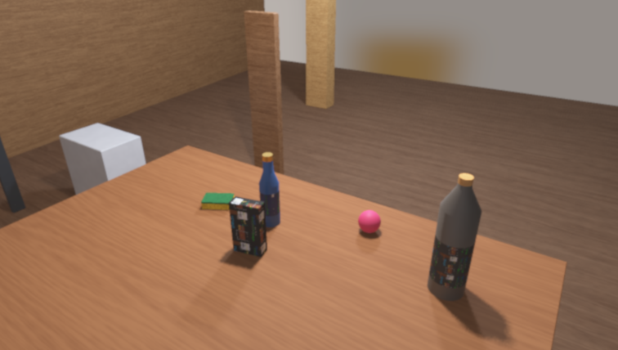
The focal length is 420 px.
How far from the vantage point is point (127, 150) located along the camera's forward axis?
2505 mm

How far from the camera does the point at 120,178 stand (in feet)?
5.156

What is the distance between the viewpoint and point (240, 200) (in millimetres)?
1118

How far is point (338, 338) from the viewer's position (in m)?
0.912

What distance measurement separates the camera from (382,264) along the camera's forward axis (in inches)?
44.52

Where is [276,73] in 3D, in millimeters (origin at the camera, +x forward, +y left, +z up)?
(2740, 212, 665)

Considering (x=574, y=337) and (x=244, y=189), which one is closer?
(x=244, y=189)

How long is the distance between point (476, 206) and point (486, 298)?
26.1cm

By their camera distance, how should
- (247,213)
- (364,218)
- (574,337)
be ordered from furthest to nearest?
(574,337), (364,218), (247,213)

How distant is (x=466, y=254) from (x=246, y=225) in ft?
1.800

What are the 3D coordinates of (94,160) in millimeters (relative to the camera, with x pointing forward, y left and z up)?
(2442, 1261, 84)

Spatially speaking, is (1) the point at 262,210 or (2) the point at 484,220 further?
(2) the point at 484,220

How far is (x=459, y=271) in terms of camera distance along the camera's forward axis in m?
0.973

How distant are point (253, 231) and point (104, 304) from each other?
15.59 inches

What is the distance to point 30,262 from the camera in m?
1.138

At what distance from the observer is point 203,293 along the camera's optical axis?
1.031m

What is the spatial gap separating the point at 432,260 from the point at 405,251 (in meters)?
0.176
